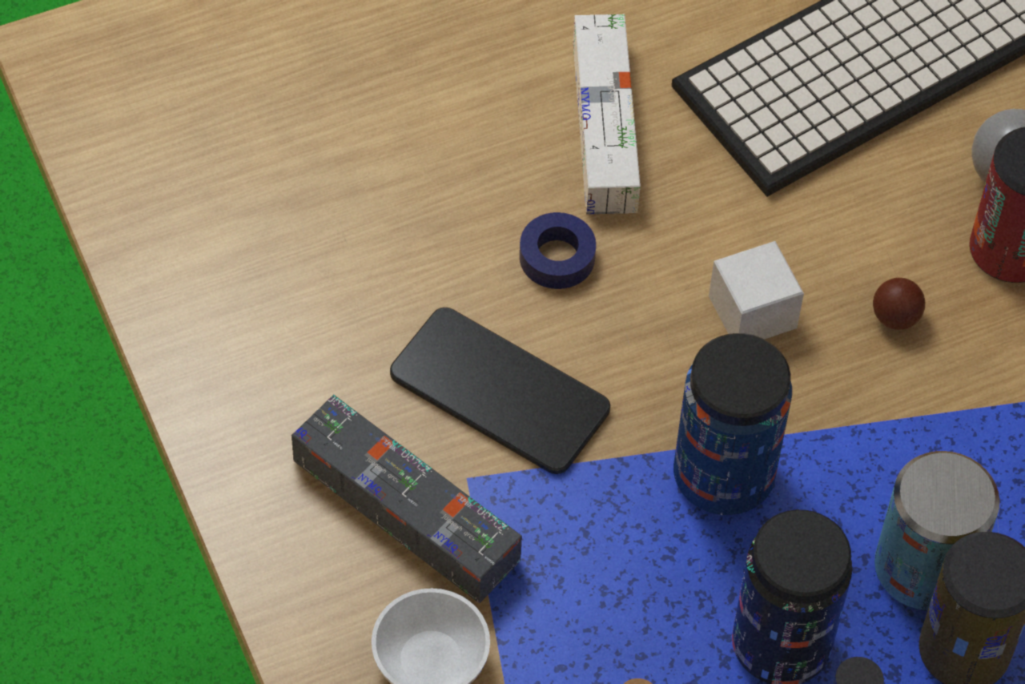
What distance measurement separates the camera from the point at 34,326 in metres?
3.221

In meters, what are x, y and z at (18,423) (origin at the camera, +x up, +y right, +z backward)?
(-0.090, -0.549, -3.153)

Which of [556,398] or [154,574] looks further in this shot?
[154,574]

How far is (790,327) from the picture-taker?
2.171m

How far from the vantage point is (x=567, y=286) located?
2.190m

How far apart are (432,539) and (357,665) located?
103 millimetres

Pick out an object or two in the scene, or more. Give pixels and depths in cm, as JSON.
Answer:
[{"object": "phone", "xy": [500, 390], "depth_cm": 213.2}, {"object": "jar", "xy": [732, 424], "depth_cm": 197.8}]

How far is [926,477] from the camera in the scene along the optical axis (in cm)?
198.2

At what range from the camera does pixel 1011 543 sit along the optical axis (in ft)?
6.373

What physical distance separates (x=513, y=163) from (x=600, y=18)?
143 mm

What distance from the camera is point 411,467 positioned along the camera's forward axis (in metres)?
2.058

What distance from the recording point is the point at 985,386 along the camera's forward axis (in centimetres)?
215.3

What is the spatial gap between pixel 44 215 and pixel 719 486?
4.775 ft

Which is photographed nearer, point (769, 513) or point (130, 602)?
point (769, 513)

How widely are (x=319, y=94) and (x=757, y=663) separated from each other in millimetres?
610

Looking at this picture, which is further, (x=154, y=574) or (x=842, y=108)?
(x=154, y=574)

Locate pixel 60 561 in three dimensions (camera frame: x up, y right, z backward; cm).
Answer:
(-23.7, -48.7, -306.2)

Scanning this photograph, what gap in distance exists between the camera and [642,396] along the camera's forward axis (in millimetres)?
2142
